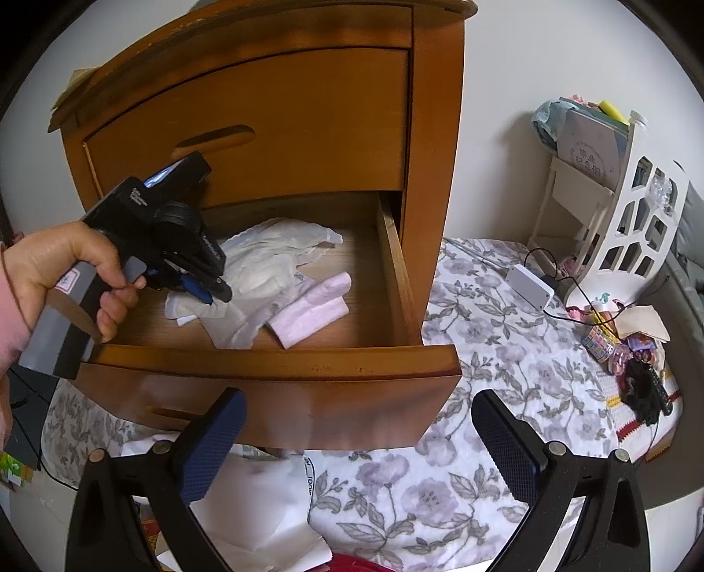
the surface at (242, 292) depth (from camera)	27.1 cm
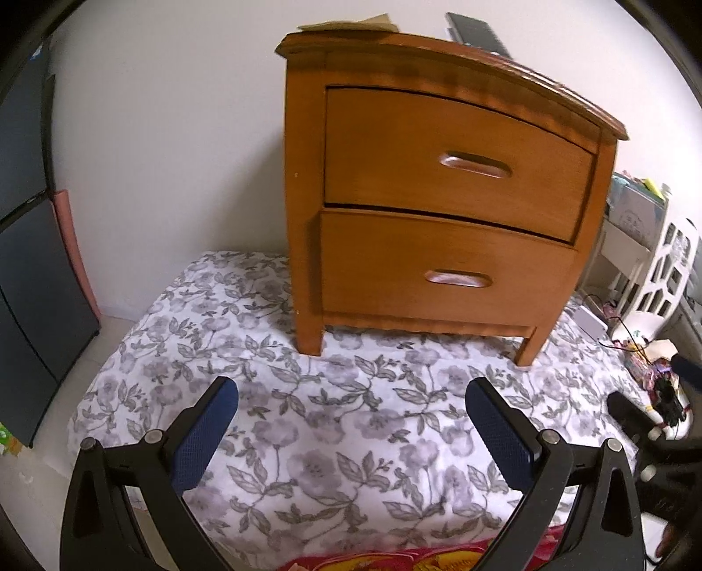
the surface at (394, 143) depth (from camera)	27.2 cm
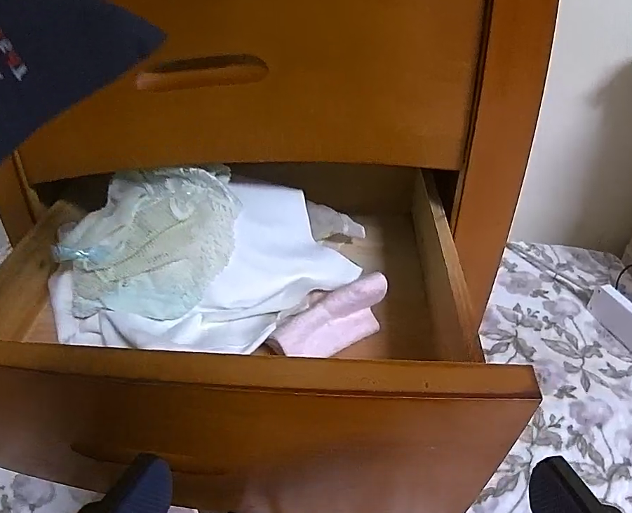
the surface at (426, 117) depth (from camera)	28.7 cm
